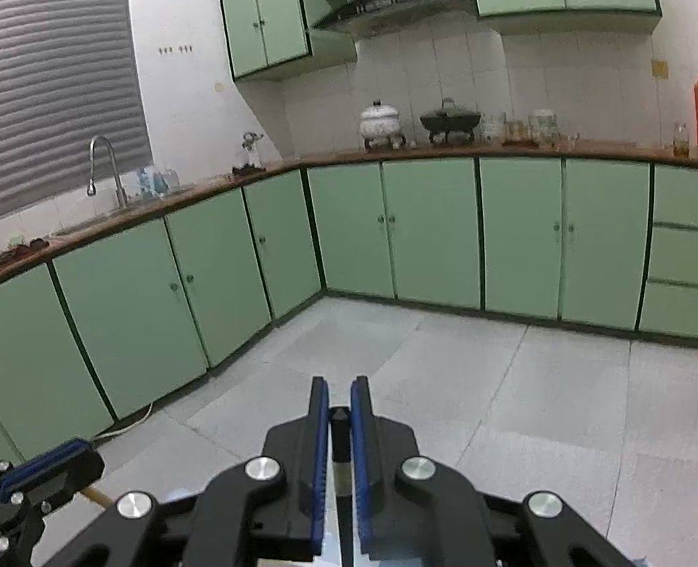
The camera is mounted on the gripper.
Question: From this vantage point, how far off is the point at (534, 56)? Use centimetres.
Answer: Around 167.9 cm

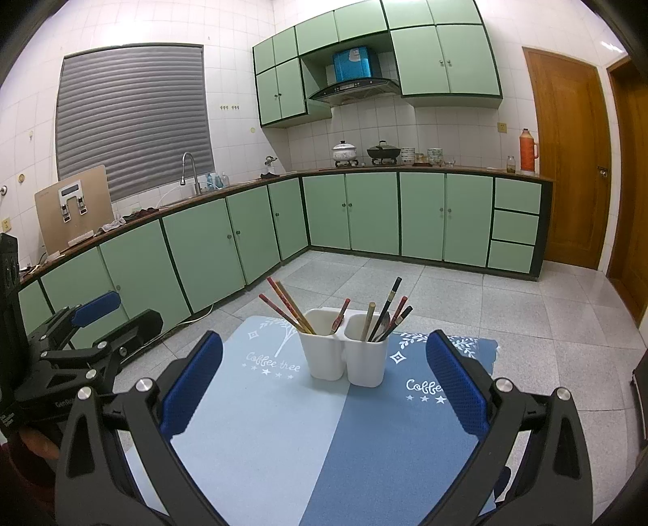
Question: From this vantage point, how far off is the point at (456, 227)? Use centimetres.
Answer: Around 165.1 cm

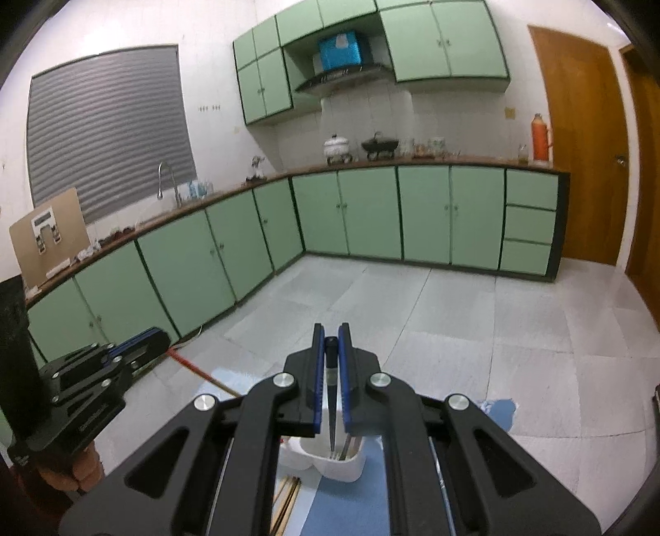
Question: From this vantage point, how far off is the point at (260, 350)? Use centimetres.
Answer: Around 131.0 cm

